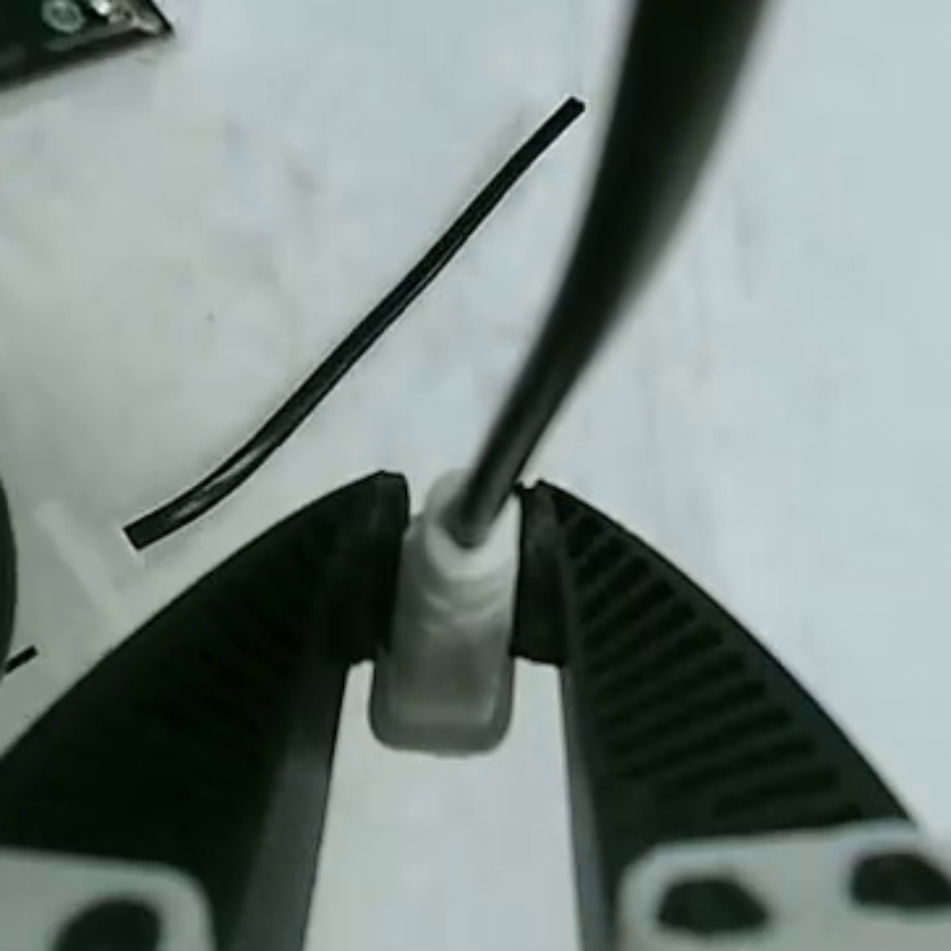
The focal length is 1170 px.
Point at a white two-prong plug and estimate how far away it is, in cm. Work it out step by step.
Location: (442, 638)
Opposite edges: (394, 605), (513, 623)
Apparent size = sqrt((513 - 394)^2 + (623 - 605)^2) = 120 px
Real size ≈ 1.3 cm
Depth = focal length * real size / apparent size = 1170 * 1.3 / 120 = 12.7 cm
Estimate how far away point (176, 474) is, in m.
0.23
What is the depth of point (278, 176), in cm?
24.9
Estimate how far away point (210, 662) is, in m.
0.10
